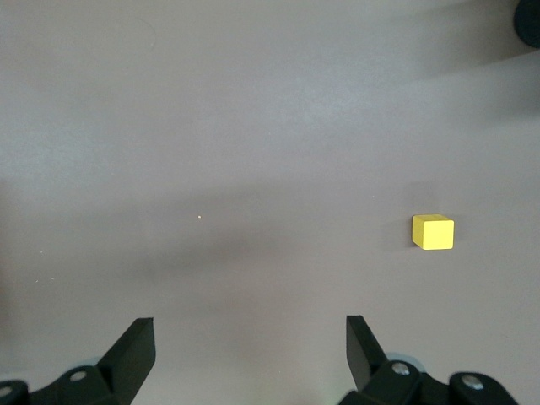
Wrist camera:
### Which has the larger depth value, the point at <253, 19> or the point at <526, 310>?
The point at <526, 310>.

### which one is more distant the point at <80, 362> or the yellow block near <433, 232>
The point at <80, 362>.

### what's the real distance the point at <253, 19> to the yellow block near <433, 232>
About 45.7 centimeters.

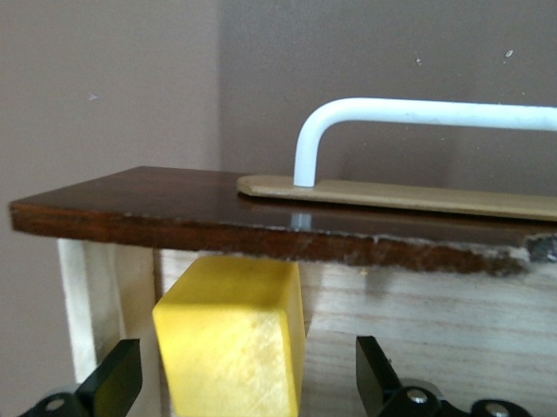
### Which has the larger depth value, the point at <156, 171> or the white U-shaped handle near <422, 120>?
The point at <156, 171>.

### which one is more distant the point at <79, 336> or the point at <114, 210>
The point at <79, 336>.

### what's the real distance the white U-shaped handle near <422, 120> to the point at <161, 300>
About 10.8 centimeters.

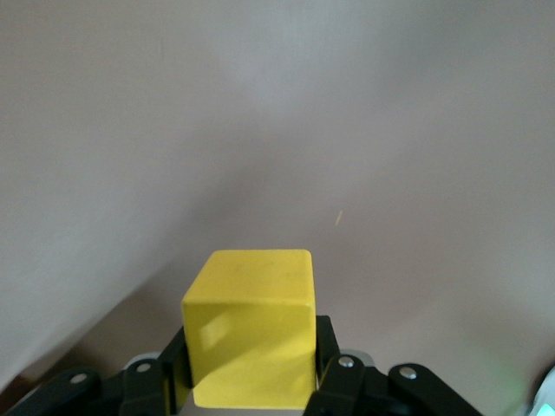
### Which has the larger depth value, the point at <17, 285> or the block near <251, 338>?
The point at <17, 285>.

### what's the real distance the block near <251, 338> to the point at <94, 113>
About 37.6 centimeters.

